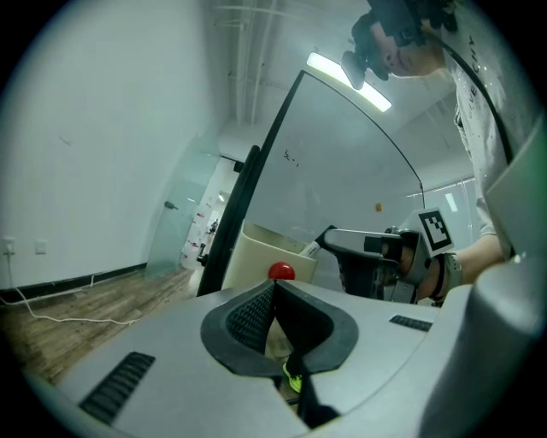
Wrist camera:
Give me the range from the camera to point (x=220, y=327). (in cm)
4.7 cm
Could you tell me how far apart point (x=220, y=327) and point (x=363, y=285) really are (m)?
0.218 m
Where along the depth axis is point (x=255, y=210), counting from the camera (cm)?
26.5 cm
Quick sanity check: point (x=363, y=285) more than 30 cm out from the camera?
nope
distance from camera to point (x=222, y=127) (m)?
2.257 m
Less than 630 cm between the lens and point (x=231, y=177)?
yep
